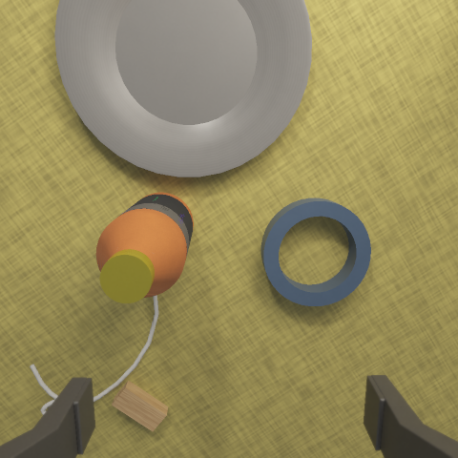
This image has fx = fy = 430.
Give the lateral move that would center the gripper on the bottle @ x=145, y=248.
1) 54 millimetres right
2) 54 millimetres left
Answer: 2
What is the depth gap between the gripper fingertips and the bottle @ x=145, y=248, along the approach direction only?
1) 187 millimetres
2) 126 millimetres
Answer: 2
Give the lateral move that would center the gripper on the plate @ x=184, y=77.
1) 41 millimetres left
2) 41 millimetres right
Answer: 1
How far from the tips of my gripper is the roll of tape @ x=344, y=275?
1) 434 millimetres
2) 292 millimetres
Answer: 2
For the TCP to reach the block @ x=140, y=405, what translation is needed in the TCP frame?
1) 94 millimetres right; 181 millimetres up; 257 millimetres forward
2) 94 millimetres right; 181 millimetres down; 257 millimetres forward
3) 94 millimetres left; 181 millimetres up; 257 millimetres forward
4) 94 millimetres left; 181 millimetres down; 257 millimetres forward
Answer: 4
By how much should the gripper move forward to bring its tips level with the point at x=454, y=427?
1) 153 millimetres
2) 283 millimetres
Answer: 2
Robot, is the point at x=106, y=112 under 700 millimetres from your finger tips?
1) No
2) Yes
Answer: 2
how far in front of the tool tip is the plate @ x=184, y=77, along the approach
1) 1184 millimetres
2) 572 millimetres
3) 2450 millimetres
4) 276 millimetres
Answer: 4
